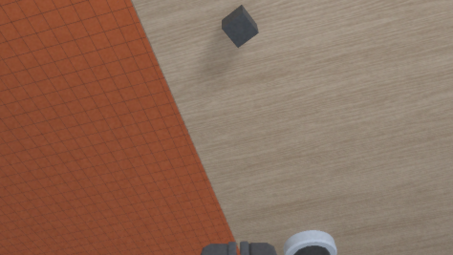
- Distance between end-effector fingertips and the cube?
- ~27.2 centimeters.
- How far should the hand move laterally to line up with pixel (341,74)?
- 12.9 centimeters to the right.
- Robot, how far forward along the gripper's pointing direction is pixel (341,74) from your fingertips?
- ~30.2 centimeters.
